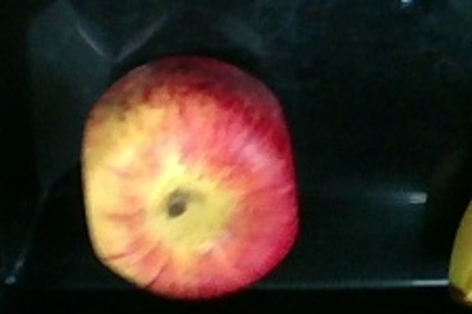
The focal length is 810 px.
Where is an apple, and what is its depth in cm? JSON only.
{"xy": [189, 178], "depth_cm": 22.9}
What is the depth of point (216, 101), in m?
0.233
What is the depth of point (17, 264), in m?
0.308
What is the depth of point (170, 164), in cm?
22.8
